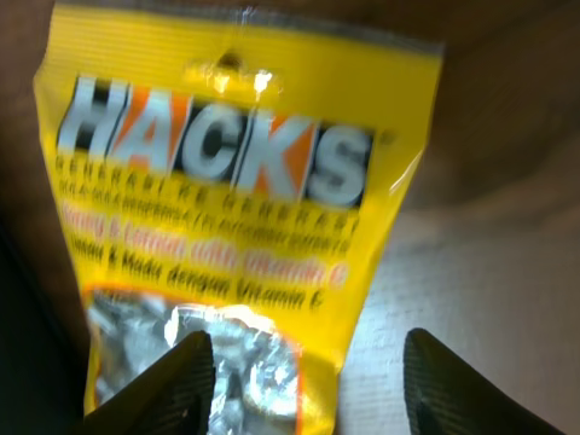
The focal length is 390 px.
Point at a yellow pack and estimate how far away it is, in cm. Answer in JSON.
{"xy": [236, 120], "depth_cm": 9.7}
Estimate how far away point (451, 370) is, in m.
0.07
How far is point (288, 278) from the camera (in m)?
0.10
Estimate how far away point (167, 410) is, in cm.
7.2
